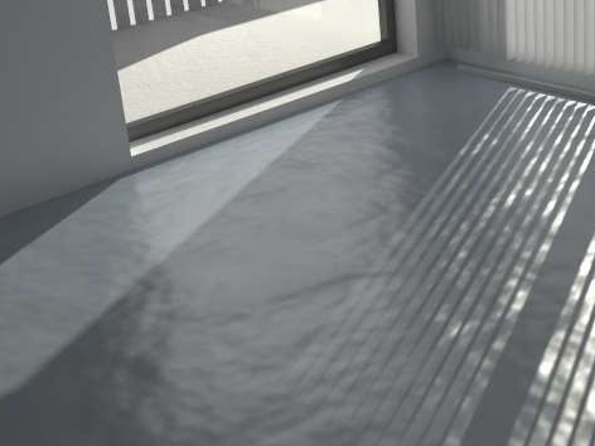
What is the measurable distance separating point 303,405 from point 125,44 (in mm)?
3991

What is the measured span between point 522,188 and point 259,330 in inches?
90.5

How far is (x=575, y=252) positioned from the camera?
21.0 feet

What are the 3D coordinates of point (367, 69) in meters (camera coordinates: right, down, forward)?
(0.61, -1.34, 9.68)

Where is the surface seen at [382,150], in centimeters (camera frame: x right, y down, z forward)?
(62, -53, 816)

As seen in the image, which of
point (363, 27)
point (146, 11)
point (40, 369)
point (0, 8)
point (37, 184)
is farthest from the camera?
point (363, 27)

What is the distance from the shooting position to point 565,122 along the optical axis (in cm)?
833

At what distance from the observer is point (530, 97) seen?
8.92 meters

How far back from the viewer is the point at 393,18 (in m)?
9.94

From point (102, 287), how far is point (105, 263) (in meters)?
0.32

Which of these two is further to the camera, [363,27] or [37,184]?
[363,27]

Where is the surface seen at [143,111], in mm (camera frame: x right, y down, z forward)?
(-1181, -857, 8604)

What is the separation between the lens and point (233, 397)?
5385mm

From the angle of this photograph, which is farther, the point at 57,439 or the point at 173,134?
the point at 173,134

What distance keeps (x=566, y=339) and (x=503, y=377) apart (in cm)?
46

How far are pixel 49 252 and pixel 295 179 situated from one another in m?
1.76

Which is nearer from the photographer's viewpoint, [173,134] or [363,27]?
[173,134]

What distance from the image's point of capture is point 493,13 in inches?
369

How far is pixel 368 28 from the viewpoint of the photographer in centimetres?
988

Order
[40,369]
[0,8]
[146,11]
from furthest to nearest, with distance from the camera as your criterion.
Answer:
[146,11], [0,8], [40,369]

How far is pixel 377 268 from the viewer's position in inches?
254

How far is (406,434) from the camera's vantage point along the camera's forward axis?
4.98 m

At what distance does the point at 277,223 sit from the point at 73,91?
1.81 m
